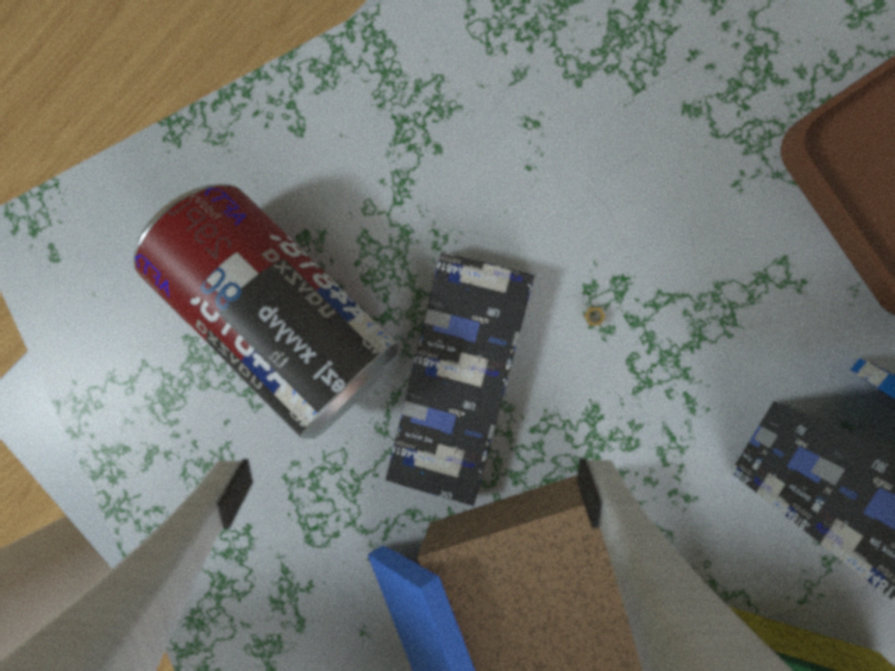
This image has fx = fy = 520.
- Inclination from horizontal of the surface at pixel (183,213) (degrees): 25
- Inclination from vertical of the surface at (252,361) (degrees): 67
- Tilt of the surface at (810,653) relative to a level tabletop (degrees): 89
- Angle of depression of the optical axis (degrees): 82
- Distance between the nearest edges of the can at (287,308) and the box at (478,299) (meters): 0.009
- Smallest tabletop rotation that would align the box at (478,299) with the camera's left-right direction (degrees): 76
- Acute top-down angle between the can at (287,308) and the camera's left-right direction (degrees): 44
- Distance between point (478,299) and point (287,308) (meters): 0.095
